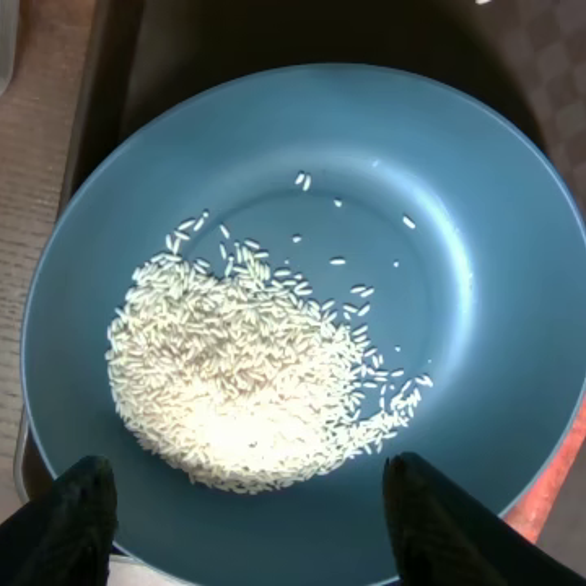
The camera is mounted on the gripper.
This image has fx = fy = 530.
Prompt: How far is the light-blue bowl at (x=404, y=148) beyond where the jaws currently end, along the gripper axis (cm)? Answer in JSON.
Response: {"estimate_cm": 12.3}

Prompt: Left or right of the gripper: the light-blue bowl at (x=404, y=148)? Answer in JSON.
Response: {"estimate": "right"}

